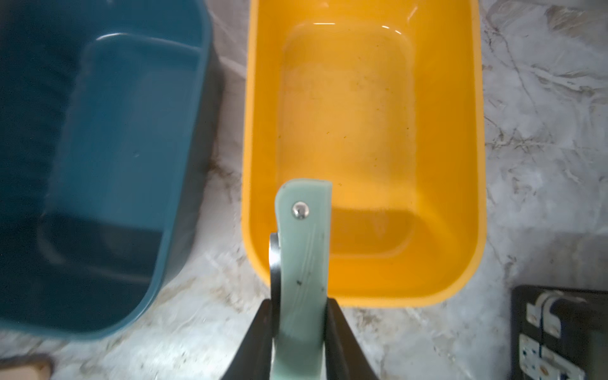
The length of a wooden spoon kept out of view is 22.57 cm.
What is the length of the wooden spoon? 22.57 cm
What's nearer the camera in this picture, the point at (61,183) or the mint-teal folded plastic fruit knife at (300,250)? mint-teal folded plastic fruit knife at (300,250)
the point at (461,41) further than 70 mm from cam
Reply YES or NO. YES.
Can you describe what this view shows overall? A dark gripper holds a pale mint-green folded object with a metal rivet above a marbled surface. An open yellow bin sits behind it, with a dark blue bin to the left. A black object with pale markings is partly visible at the lower right.
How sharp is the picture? It is rather soft and slightly blurry overall.
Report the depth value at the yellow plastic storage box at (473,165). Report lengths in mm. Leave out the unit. 148
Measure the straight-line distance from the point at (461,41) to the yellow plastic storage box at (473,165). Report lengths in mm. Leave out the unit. 90
